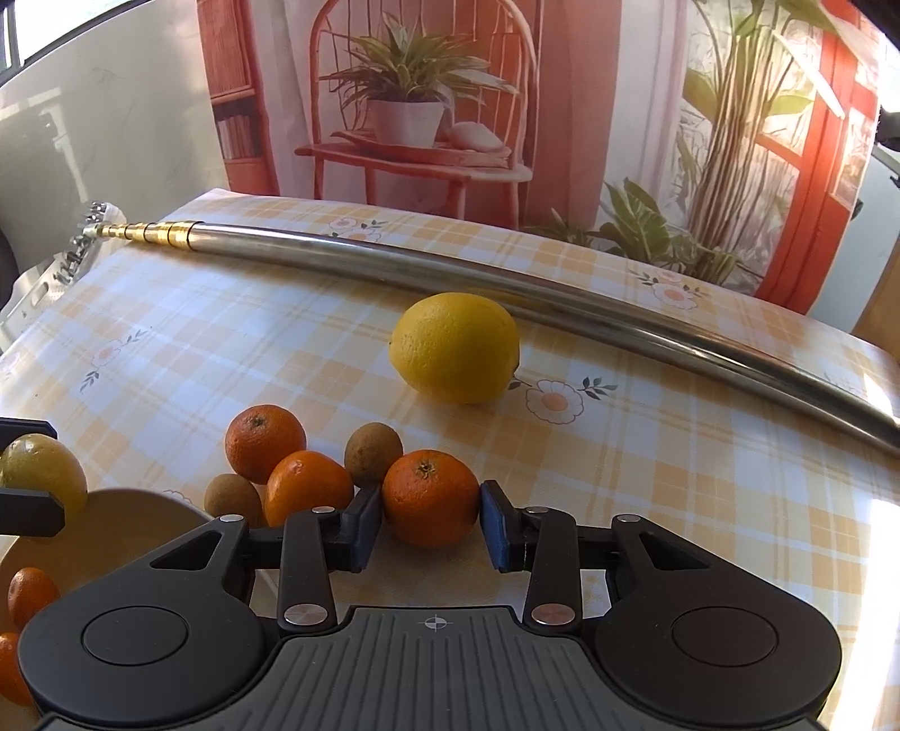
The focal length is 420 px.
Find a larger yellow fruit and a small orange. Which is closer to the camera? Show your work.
Larger yellow fruit: pixel (454, 343), depth ≈ 18.1 cm
Small orange: pixel (429, 493), depth ≈ 13.2 cm
Compare the depths: 13.2 < 18.1
Closer to the camera: small orange
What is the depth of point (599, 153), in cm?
49.5
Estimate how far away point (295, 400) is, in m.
0.217
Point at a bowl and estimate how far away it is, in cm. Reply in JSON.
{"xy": [123, 524], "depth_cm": 14.5}
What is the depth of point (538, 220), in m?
0.622
